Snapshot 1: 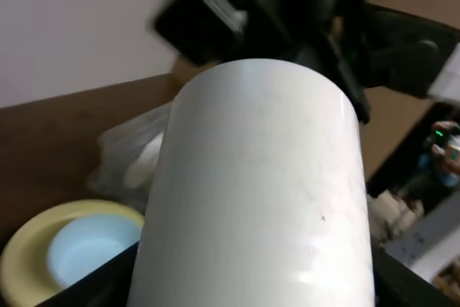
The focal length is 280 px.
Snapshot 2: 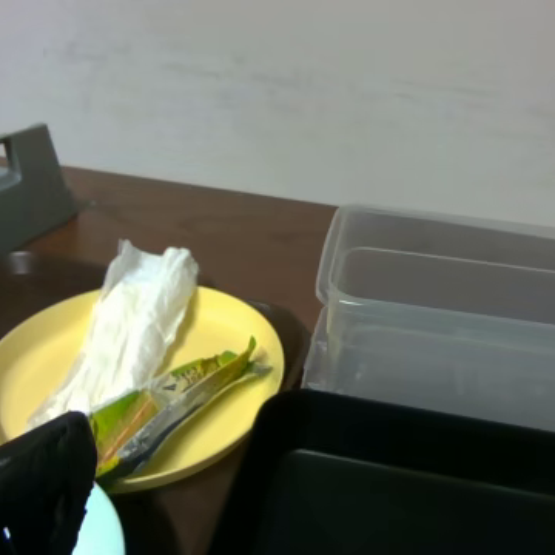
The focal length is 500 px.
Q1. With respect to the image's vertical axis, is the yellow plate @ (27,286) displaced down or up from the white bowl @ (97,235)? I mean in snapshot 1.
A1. down

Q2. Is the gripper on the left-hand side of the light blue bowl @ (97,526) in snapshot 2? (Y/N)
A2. N

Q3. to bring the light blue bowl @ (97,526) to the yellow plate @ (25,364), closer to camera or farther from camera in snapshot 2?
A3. farther

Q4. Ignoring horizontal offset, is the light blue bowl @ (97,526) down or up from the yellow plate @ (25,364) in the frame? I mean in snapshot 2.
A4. down

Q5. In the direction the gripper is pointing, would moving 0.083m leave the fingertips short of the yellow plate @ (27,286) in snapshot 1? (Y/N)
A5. Y

